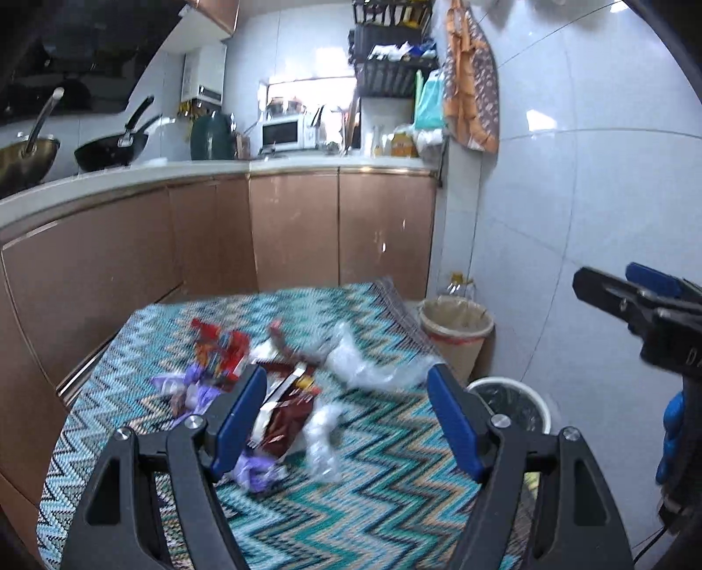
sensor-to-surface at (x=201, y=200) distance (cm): 82.0
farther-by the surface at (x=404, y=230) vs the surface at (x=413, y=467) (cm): 101.5
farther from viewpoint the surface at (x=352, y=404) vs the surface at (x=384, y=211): surface at (x=384, y=211)
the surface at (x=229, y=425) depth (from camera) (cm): 7.5
